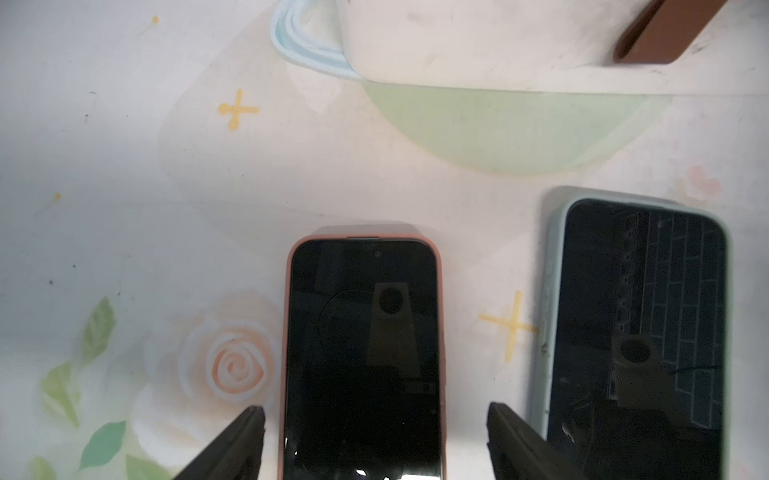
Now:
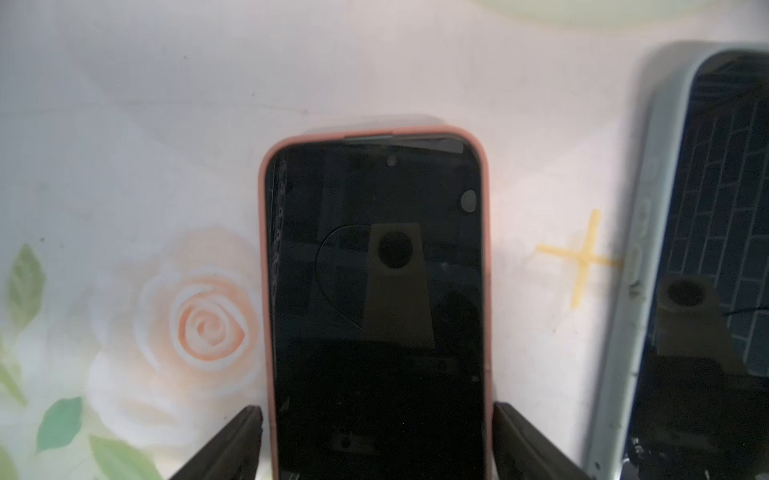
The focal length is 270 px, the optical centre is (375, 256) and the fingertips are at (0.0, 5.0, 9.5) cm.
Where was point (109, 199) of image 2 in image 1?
[173, 266]
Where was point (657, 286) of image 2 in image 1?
[557, 346]
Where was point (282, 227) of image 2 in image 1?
[299, 294]
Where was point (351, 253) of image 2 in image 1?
[347, 315]
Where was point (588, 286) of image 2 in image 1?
[516, 345]
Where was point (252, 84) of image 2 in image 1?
[286, 195]
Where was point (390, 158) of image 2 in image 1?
[377, 252]
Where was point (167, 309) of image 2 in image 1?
[206, 351]
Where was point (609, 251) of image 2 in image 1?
[530, 321]
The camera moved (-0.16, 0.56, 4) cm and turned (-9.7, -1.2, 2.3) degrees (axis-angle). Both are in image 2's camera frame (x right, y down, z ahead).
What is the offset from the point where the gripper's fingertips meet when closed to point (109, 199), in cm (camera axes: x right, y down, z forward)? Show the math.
Same point in image 1: (173, 266)
Lens distortion: small
Corrected for the turn = (173, 266) rotated by (9.7, 1.2, -2.3) degrees = (180, 228)
Shift in x = 180 - 109 = 71 px
Pixels from centre = 180 - 375 = -195 px
Depth = (focal length * move right - pixels from centre * move ahead) / shift = (270 * (-0.16) - (-195) * 4) / 71 = (-43.2 - (-780)) / 71 = 736.8 / 71 = 10.4 cm
Right of the camera = (x - centre x) * depth / focal length = (109 - 375) * 10.4 / 270 = -10.2 cm
Down from the camera = (y - centre y) * depth / focal length = (199 - 256) * 10.4 / 270 = -2.2 cm
Offset = (right, down, depth) - fingertips = (-10.2, -2.2, 10.4) - (0.0, 5.0, 9.5) = (-10.2, -7.2, 0.9) cm
Would the fingertips close on that exact spot? no
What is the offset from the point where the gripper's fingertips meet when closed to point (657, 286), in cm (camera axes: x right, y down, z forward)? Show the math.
Same point in image 1: (557, 346)
Lens distortion: small
Corrected for the turn = (557, 346) rotated by (9.7, 1.2, -2.3) degrees = (561, 291)
Shift in x = 561 - 657 = -96 px
Pixels from centre = 561 - 375 = 186 px
Depth = (focal length * move right - pixels from centre * move ahead) / shift = (270 * (-0.16) - 186 * 4) / (-96) = (-43.2 - 744) / (-96) = -787.2 / (-96) = 8.2 cm
Right of the camera = (x - centre x) * depth / focal length = (657 - 375) * 8.2 / 270 = 8.6 cm
Down from the camera = (y - centre y) * depth / focal length = (286 - 256) * 8.2 / 270 = 0.9 cm
Offset = (right, down, depth) - fingertips = (8.6, 0.9, 8.2) - (0.0, 5.0, 9.5) = (8.6, -4.1, -1.3) cm
Would the fingertips close on that exact spot? no
